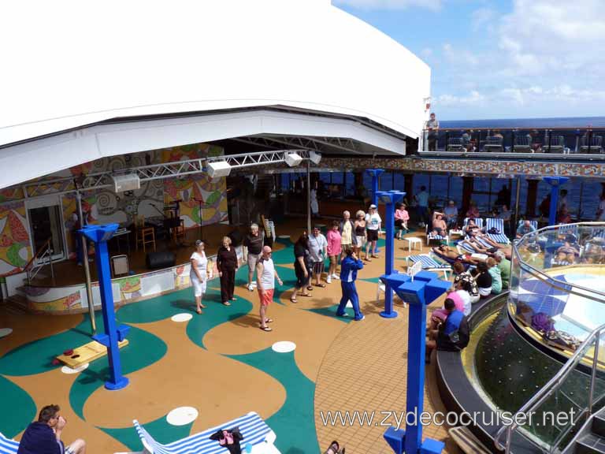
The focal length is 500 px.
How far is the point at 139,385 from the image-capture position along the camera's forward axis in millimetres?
7695

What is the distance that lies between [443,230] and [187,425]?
1150 centimetres

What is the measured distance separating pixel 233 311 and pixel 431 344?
4.32 m

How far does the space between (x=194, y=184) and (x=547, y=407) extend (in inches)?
555

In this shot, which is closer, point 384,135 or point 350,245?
point 350,245

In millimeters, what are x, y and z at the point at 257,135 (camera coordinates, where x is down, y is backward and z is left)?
(-2994, -16391, 1464)

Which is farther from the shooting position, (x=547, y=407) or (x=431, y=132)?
(x=431, y=132)

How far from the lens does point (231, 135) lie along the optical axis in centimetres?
1144

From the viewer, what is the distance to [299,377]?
778cm

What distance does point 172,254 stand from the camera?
12.4 meters

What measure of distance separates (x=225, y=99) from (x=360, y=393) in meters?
6.93

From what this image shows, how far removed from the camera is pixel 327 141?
1880 cm

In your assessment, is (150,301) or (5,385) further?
(150,301)

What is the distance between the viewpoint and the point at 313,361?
8305mm

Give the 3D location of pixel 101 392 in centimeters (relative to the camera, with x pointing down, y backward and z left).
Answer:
(250, -750, 303)

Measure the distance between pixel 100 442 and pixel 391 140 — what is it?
1413 cm

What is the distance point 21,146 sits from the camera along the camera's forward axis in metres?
7.53

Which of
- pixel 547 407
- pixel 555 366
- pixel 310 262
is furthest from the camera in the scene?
pixel 310 262

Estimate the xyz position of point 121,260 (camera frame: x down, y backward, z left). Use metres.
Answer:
(0.77, -11.49, 4.17)

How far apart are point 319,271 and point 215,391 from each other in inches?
194

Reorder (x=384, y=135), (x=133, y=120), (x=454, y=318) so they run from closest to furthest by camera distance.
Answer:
(x=454, y=318) < (x=133, y=120) < (x=384, y=135)

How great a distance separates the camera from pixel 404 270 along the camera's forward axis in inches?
532

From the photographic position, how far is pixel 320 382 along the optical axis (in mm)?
7617
